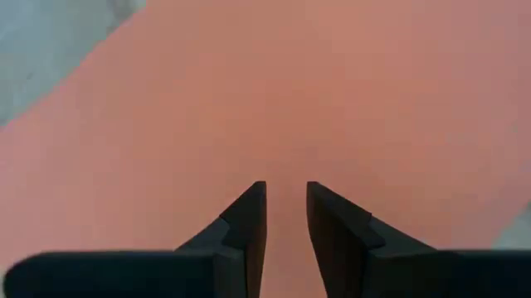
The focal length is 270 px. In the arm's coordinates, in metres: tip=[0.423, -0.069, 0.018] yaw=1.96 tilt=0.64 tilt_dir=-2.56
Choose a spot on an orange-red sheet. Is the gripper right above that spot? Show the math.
Orange-red sheet: at (285, 165)
Spot straight below the gripper: (294, 200)
Gap right in the picture ≈ -0.004 m
Gap up in the picture ≈ 0.018 m
Picture right, in the arm's axes = (cos(yaw), sin(yaw)) = (cos(1.96), sin(1.96)) = (-0.379, 0.925)
Picture up, in the arm's axes = (-sin(yaw), cos(yaw)) = (-0.925, -0.379)
Move = gap right × picture right + gap up × picture up = -0.004 × (-0.379, 0.925) + 0.018 × (-0.925, -0.379) = (-0.015, -0.011) m
Goal = tip + move = (0.423, -0.069) + (-0.015, -0.011) = (0.408, -0.080) m
Distance to move = √((-0.015)² + (-0.011)²) = 0.019 m
Lined up (within 0.02 m)? 0.019 < 0.02, so yes
